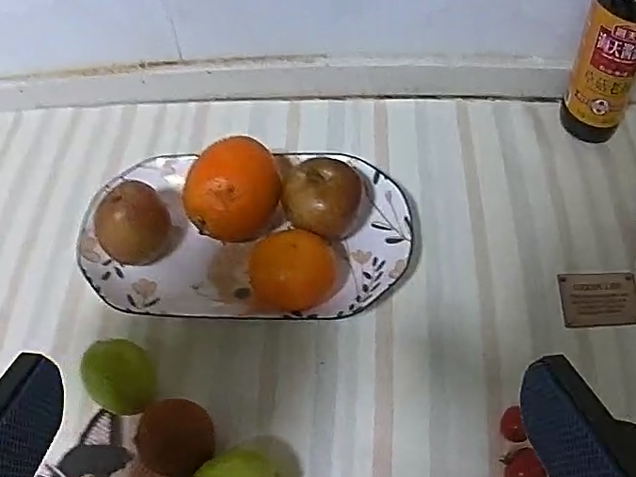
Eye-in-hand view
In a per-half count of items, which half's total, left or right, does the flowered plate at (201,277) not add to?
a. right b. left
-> a
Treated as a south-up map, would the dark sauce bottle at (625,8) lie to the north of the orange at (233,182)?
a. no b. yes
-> a
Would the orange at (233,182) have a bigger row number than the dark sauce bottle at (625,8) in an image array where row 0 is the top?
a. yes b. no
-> a
